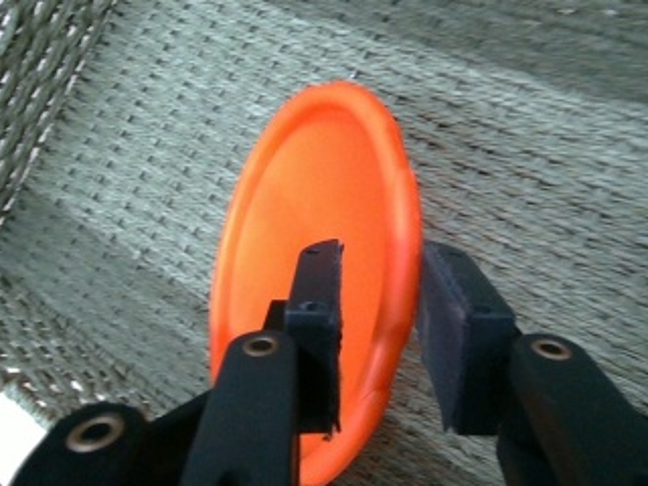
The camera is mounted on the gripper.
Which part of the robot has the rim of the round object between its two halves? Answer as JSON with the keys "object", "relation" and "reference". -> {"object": "rim of the round object", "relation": "between", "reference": "gripper jaws"}
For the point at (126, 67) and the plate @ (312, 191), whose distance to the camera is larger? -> the point at (126, 67)
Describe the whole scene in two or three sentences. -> A dark two-jawed gripper reaches in from the bottom of the view, with its jaws around the rim of a round, bright orange, dish-like object. Behind it is a greyish woven surface that looks like wicker, and a small bright white patch shows in the lower left corner.
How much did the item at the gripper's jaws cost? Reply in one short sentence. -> The photo doesn't show its price, so I can't tell.
